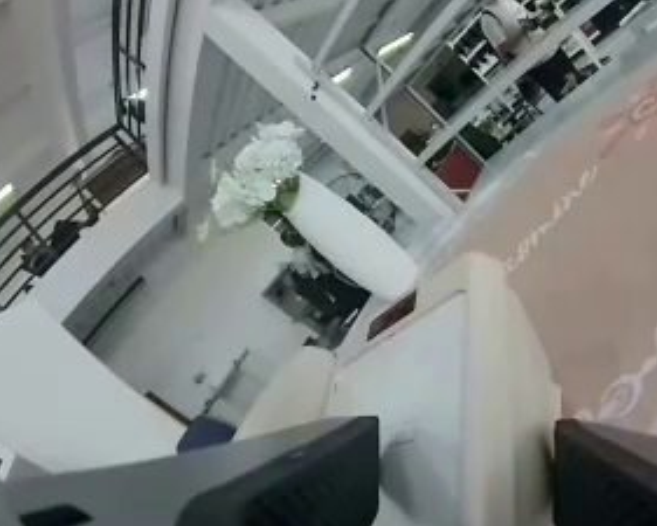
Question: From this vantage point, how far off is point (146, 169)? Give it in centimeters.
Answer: 438.4 centimeters.

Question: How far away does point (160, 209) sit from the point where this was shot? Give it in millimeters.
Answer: 4090 millimeters.

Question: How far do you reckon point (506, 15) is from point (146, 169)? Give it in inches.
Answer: 167.2 inches.

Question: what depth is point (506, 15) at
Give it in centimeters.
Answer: 195.2 centimeters.

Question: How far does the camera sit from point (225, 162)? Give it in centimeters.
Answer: 488.4 centimeters.

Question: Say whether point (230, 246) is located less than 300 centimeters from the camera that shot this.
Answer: No.

